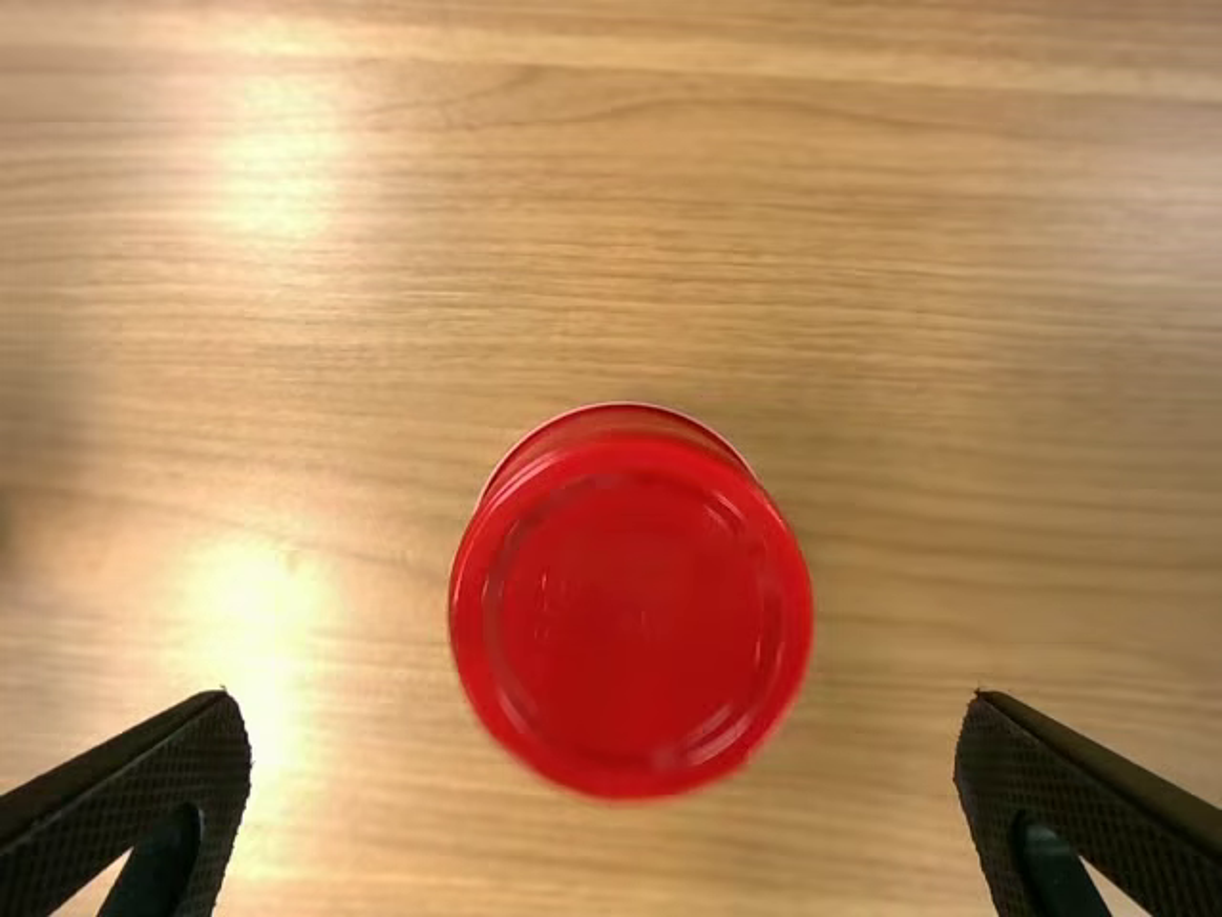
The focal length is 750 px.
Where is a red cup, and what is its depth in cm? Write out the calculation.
Pixel: (634, 606)
Edge pixels: (451, 601), (812, 601)
Apparent span = 812 − 451 = 361 px
True span ≈ 6.1 cm
Distance = focal length × true span / apparent span = 750 × 6.1 / 361 = 12.7 cm
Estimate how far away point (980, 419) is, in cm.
23.8
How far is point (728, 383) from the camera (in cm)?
23.9
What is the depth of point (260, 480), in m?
0.241
